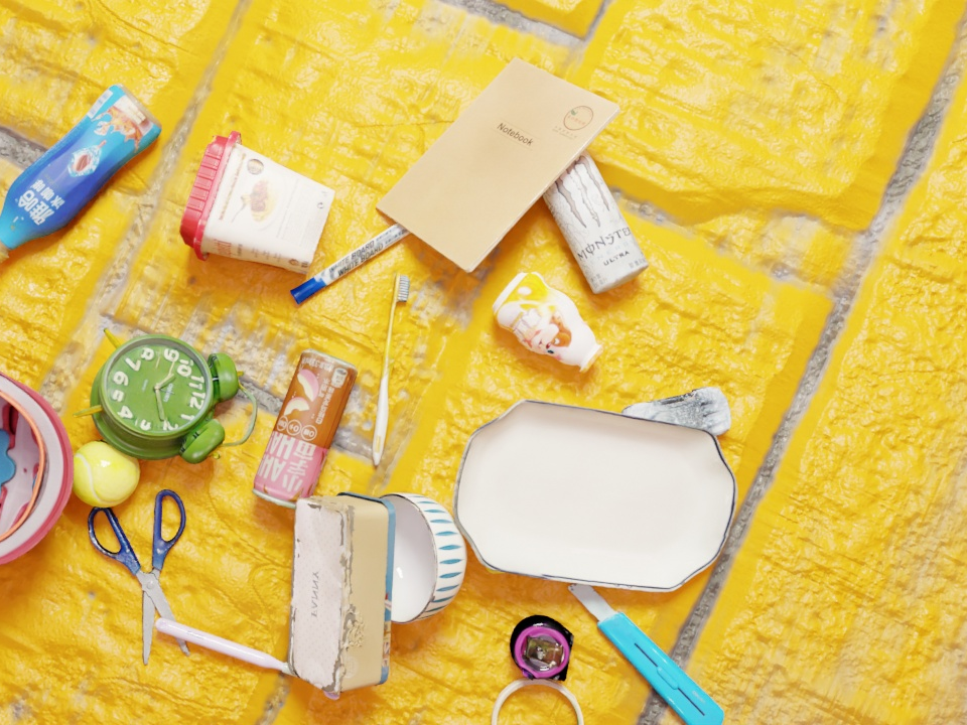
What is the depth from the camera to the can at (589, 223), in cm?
88.6
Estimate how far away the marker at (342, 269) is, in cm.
91.5
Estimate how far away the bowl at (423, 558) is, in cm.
84.9
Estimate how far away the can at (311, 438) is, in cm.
88.1
